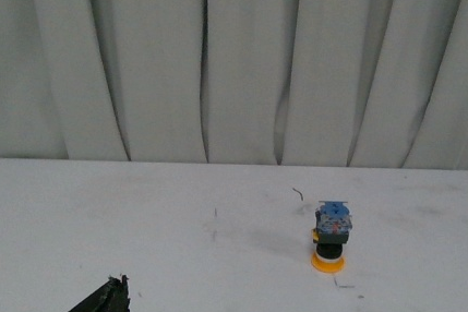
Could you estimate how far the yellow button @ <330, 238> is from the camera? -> roughly 18.4 inches
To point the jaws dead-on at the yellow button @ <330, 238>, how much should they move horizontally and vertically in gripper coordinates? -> right by 2.6 inches / down by 8.2 inches
